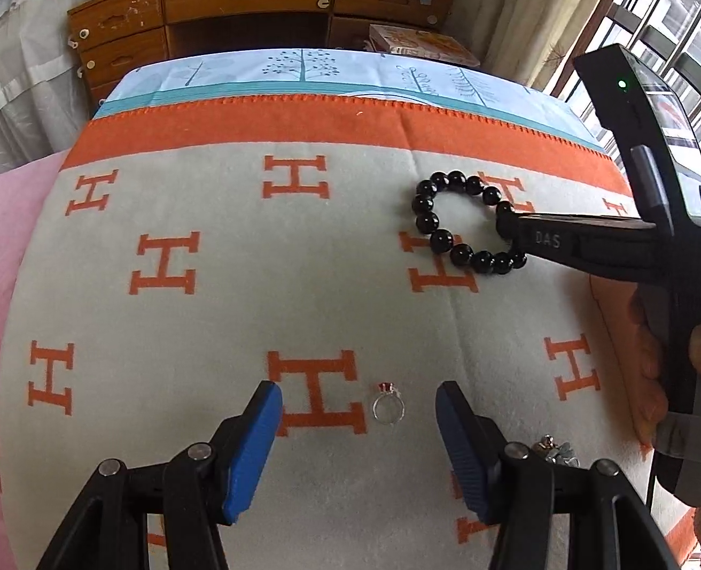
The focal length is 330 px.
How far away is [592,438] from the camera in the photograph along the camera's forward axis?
0.521 ft

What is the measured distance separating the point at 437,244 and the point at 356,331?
0.076 meters

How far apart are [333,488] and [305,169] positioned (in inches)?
7.91

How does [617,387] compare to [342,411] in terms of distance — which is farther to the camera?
[617,387]

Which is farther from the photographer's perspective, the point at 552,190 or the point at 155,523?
the point at 552,190

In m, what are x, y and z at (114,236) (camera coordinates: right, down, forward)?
(-0.160, -0.035, 0.180)

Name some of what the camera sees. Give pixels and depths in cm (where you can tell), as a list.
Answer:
- blanket [207,336]: 16.2 cm
- red stone [388,404]: 15.8 cm
- bracelet [441,239]

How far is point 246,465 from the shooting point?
2.96 inches

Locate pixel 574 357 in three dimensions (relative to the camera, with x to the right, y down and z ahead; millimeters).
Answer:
(153, 49, 184)

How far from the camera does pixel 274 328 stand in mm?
169

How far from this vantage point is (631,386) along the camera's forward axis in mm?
173

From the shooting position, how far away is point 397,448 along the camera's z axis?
148 mm

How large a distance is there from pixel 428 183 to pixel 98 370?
24.1cm

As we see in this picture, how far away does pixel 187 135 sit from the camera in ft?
0.754

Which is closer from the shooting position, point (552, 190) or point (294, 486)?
point (294, 486)

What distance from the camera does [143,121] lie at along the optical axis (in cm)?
23.7

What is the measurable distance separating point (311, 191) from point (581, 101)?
2.926 ft

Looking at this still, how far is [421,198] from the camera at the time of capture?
0.210m
